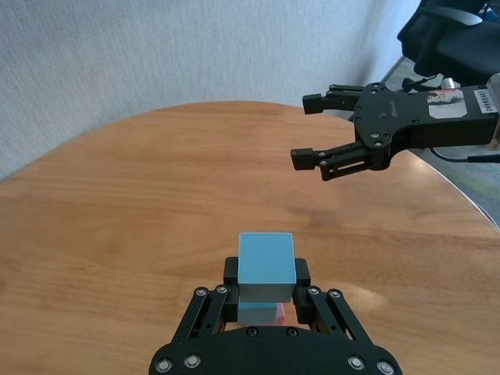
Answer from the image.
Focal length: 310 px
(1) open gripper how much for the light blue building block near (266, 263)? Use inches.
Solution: ~1.2 in.
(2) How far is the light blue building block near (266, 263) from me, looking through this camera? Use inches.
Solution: ~6.4 in.
